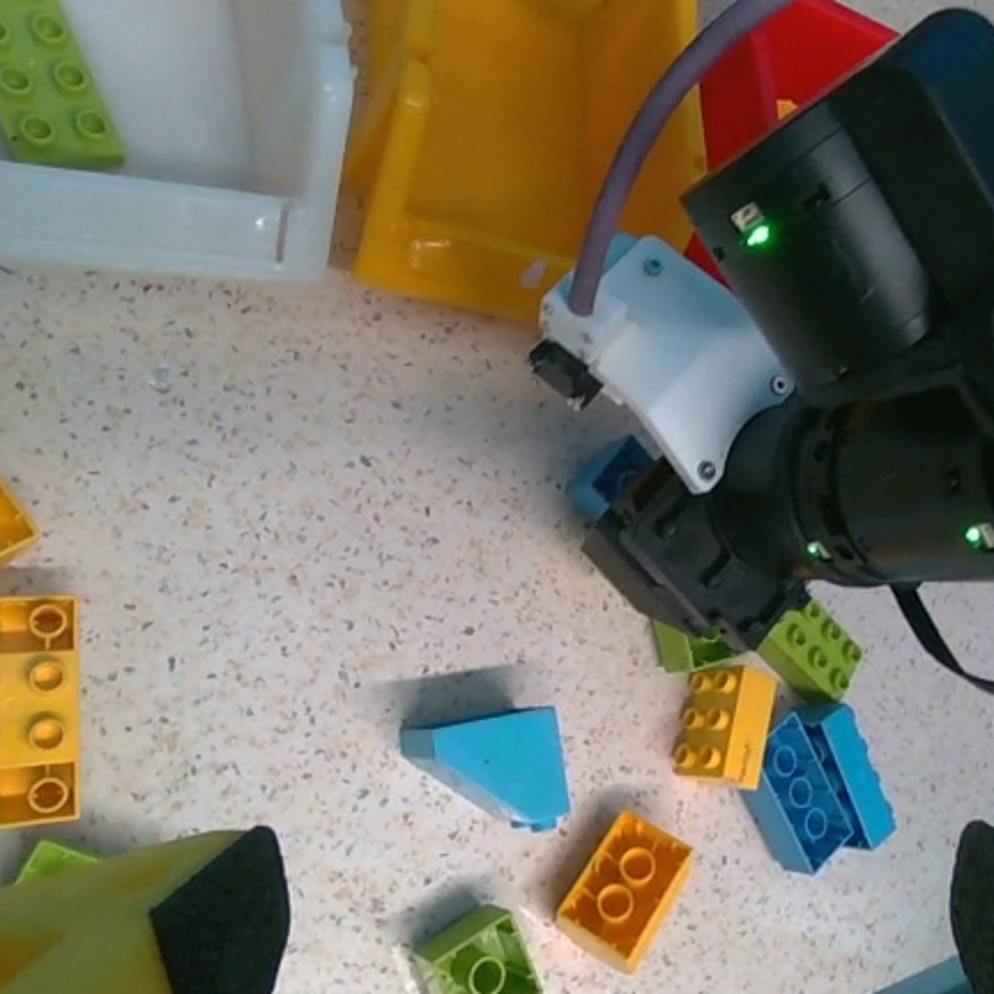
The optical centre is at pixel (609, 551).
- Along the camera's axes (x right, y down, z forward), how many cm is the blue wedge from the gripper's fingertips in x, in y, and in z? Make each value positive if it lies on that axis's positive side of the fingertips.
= (-4.2, 3.9, 21.2)
